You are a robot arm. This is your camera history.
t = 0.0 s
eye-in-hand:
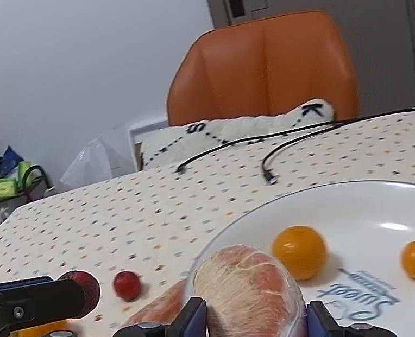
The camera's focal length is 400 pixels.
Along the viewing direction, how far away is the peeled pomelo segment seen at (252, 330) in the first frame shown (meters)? Estimated at 0.119 m.
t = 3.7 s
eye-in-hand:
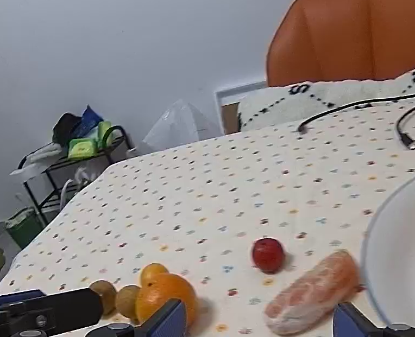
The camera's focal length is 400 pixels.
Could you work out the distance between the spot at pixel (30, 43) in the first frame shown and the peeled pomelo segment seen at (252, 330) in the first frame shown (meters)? I get 1.974 m.
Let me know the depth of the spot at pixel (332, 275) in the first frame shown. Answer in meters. Around 0.271 m.
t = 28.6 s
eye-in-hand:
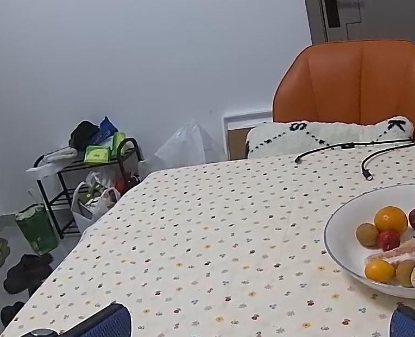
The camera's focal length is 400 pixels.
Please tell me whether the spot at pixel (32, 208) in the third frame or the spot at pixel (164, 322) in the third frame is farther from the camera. That's the spot at pixel (32, 208) in the third frame.
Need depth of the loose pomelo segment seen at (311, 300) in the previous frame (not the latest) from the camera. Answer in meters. Close to 0.219 m.
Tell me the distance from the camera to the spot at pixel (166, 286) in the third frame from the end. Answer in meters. Roughly 0.329 m from the viewpoint.
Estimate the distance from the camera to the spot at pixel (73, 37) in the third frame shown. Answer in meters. 2.128 m.
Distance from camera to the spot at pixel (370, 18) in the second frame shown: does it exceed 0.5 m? yep
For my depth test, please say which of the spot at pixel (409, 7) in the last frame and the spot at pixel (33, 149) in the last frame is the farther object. That would be the spot at pixel (33, 149) in the last frame.
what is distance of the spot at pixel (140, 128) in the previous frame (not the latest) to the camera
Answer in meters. About 2.038 m.
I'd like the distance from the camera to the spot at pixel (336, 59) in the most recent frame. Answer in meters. The camera is 1.124 m from the spot at pixel (336, 59) in the most recent frame.
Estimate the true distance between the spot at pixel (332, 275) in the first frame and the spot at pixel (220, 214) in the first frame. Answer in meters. Close to 0.169 m.
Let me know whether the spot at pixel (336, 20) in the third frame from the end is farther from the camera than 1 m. yep
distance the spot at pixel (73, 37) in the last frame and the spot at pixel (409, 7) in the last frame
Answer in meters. My estimate is 1.747 m.
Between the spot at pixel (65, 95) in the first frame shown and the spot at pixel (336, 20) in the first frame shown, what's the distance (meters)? 1.287 m
